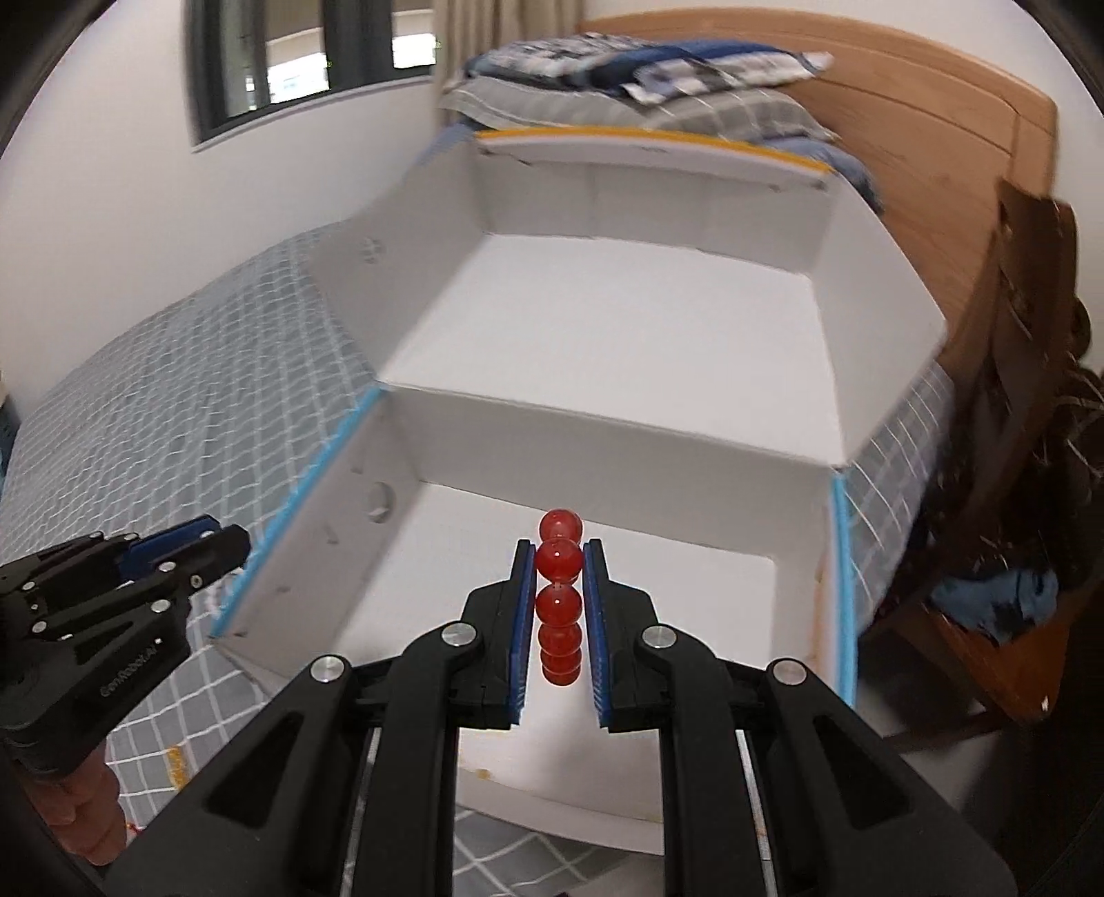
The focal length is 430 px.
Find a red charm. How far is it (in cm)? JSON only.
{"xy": [557, 524], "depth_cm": 12.7}
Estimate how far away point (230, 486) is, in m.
0.392
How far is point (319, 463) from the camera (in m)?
0.250
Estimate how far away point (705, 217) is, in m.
0.339
